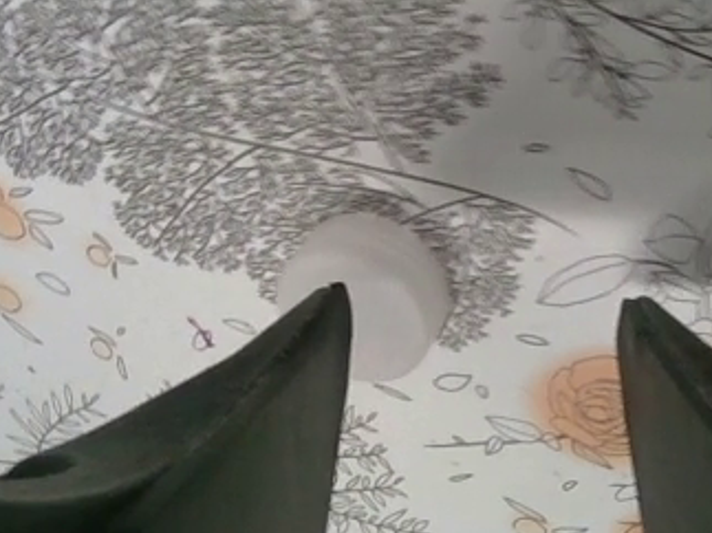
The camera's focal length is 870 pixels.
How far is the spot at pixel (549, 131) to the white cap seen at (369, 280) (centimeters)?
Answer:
Roughly 4.8 centimeters
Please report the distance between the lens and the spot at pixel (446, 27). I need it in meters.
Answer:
Roughly 0.141 meters
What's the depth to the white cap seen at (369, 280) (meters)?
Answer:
Roughly 0.172 meters
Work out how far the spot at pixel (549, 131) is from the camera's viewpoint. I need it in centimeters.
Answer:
Roughly 14.4 centimeters
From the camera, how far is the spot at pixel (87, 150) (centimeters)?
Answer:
Roughly 18.8 centimeters
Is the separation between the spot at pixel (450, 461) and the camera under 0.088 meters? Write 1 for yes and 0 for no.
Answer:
0
